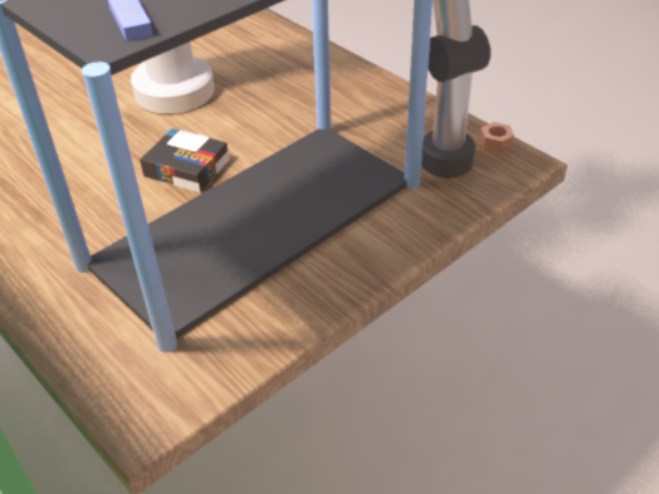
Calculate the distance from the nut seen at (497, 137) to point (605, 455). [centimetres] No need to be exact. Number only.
70
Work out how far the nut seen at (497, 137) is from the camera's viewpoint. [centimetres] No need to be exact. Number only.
101
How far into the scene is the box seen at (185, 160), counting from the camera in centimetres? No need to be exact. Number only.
98
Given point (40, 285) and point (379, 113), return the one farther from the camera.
point (379, 113)
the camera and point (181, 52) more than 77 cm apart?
Yes
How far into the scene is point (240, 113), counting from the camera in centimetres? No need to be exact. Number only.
110
